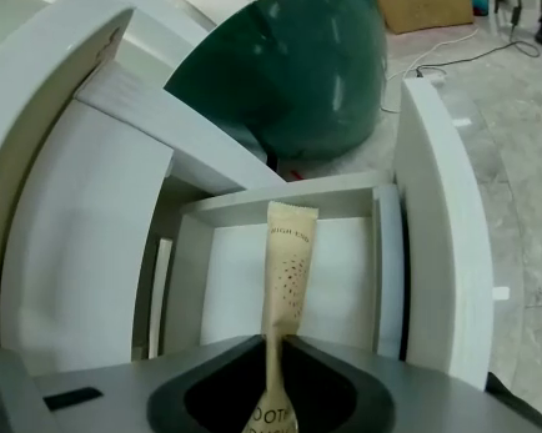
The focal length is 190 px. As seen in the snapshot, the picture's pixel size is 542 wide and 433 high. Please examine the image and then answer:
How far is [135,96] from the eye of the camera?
0.124 metres

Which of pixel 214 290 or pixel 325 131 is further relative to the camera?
pixel 325 131

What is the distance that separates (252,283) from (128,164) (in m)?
0.167

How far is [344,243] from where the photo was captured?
0.172m

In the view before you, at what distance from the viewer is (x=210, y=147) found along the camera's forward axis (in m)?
0.180

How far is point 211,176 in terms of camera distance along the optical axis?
0.191 metres

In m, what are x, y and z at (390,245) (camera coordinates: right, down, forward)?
(0.067, 0.014, 0.094)

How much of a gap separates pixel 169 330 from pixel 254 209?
16.9 centimetres

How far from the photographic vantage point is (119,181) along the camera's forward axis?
11.5cm

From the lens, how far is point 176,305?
193mm

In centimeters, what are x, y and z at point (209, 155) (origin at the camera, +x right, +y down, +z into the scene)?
(-5.9, -6.0, 17.9)

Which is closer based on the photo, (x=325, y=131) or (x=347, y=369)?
(x=347, y=369)

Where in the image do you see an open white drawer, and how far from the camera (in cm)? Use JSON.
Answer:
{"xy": [345, 285], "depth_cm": 15.7}

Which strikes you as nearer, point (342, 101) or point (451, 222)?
point (451, 222)

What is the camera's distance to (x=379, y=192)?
11.2 cm

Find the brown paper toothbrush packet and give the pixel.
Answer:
[287, 280]

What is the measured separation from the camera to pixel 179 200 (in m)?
0.237

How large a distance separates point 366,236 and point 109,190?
0.210 m

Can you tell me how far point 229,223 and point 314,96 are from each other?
40.6 centimetres
